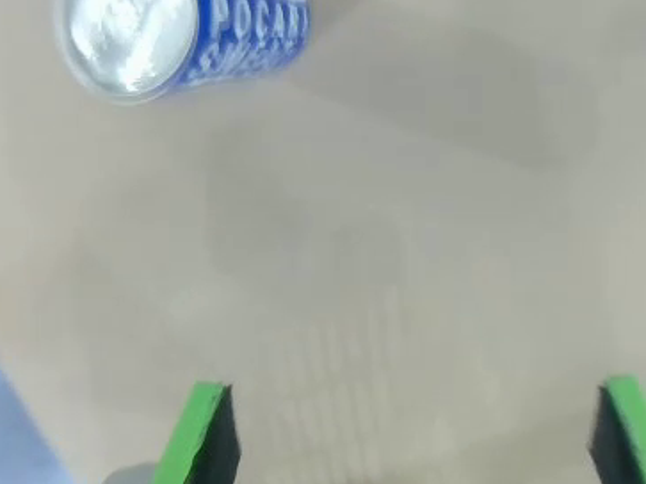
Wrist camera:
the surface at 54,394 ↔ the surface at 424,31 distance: 0.34 metres
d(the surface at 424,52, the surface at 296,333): 0.17 metres
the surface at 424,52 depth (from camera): 0.29 metres
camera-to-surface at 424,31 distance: 0.29 metres
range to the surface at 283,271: 0.35 metres
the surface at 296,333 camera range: 0.36 metres
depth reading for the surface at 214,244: 0.35 metres
